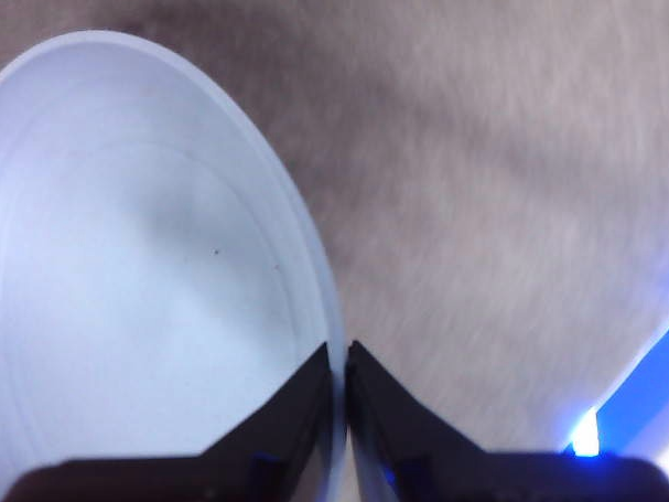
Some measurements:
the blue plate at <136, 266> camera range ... 7.4 inches.
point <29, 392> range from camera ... 8.1 inches.
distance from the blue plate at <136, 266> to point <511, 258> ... 5.8 inches.
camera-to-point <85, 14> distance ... 10.0 inches.
